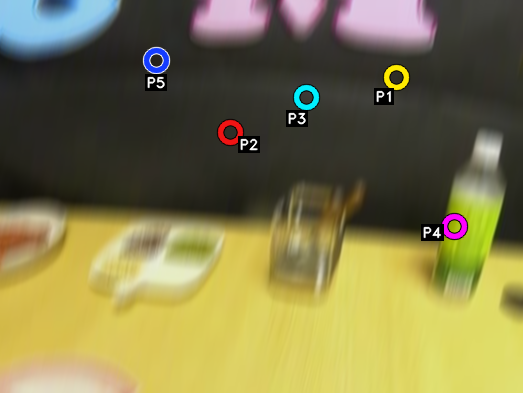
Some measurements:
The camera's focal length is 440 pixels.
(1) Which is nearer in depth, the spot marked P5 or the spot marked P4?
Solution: It looks like the spot marked P4 is nearer.
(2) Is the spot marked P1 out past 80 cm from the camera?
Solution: No.
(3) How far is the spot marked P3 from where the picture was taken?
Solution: 67 cm or so.
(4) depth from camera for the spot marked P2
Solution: Roughly 71 cm.
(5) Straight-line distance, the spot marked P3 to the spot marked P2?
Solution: About 14 cm.
